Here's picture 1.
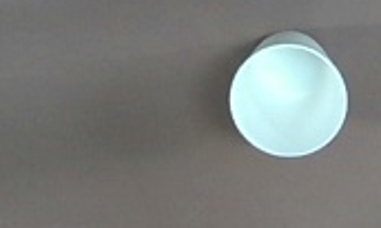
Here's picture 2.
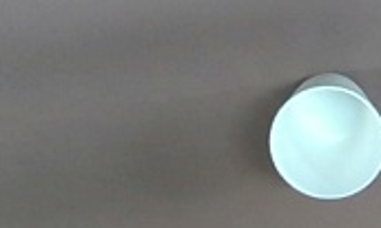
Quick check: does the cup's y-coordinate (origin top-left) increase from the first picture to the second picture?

Yes

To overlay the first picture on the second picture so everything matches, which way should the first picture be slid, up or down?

Down

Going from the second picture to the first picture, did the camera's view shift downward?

Yes

